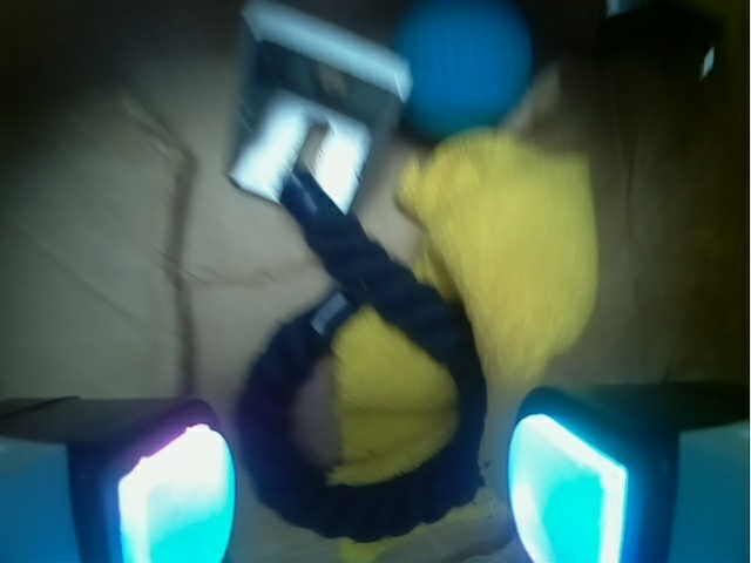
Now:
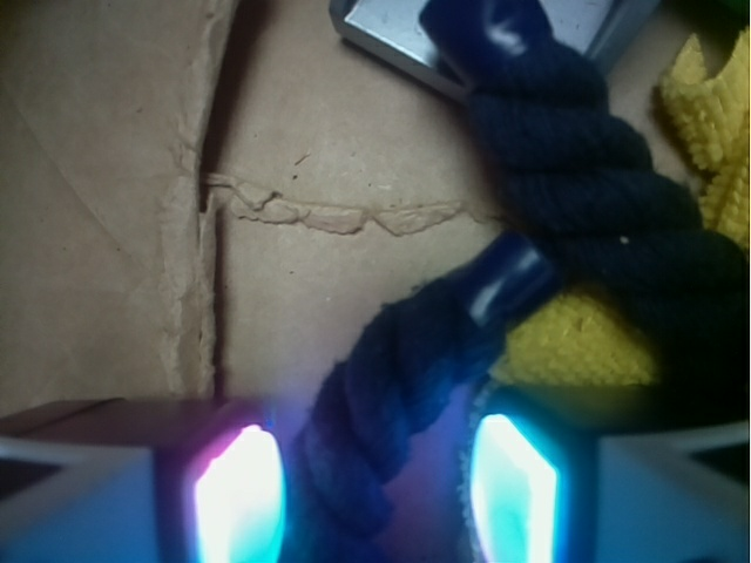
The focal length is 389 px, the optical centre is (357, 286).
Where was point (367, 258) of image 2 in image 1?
[268, 297]
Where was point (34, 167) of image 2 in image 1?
[56, 274]
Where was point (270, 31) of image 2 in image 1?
[194, 182]
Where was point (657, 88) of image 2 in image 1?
[397, 191]
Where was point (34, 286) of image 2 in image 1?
[72, 347]
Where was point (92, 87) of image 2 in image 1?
[88, 223]
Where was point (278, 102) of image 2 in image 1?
[206, 222]
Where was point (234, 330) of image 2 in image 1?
[204, 347]
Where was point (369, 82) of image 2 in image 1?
[253, 207]
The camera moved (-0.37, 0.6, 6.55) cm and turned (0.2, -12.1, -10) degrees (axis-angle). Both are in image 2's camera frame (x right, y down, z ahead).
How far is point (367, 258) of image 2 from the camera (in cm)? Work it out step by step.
Same point in image 1: (268, 297)
Lens distortion: small
Corrected for the turn = (268, 297) rotated by (-0.2, 12.1, 10) degrees = (351, 290)
Parallax in y = 290 − 258 = 32 px
Pixels from centre = 290 − 286 = 4 px
Depth = (focal length × move down − pixels from centre × move ahead) ÷ parallax = (389 × 0.6 − 4 × 6.55) ÷ 32 = (233.4 − 26.2) ÷ 32 = 207.2 ÷ 32 = 6.5 cm
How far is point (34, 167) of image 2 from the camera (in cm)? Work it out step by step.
Same point in image 1: (56, 274)
Lens distortion: too large to triangulate
Estimated depth ≈ 7.2 cm
